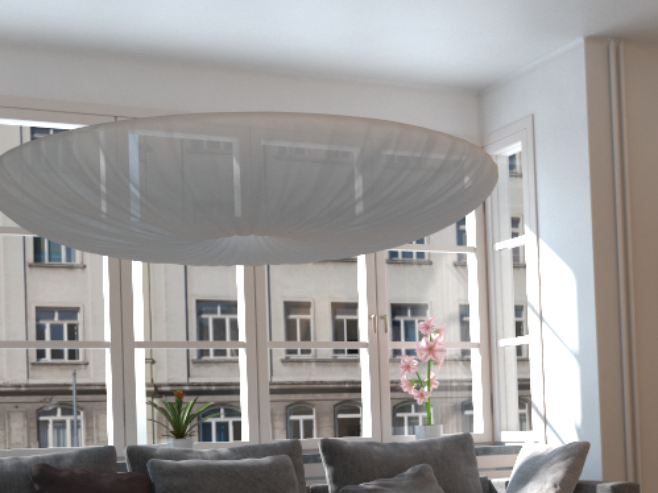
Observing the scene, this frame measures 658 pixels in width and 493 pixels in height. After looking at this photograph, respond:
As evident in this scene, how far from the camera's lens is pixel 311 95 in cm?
625

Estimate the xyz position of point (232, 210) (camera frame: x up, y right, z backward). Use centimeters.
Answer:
(9, -24, -297)

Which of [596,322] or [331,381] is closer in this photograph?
[596,322]

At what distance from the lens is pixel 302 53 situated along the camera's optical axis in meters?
5.94

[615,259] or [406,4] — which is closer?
[406,4]

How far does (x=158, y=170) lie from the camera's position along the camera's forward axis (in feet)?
9.24

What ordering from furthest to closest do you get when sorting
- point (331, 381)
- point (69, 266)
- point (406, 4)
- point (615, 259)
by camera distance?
point (69, 266) → point (331, 381) → point (615, 259) → point (406, 4)

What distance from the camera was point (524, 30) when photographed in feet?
18.8

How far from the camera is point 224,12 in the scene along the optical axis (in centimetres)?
536

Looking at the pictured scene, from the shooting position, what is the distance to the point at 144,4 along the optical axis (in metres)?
5.24

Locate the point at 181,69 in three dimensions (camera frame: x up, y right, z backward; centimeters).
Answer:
(87, -73, -597)

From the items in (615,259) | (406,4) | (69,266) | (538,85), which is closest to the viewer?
(406,4)

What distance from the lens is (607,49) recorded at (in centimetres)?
589

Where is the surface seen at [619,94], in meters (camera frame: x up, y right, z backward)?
(0.74, 1.43, -5.88)

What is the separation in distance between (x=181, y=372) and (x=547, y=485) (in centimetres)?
5155

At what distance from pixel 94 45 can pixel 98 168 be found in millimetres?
3035

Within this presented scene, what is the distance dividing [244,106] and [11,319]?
180 ft

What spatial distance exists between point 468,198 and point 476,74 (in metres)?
3.22

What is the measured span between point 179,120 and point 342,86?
3.65 metres

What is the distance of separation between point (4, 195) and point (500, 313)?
16.5 metres

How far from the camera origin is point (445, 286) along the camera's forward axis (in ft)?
183

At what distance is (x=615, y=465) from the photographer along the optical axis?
18.1 ft

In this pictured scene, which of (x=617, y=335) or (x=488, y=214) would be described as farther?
(x=488, y=214)
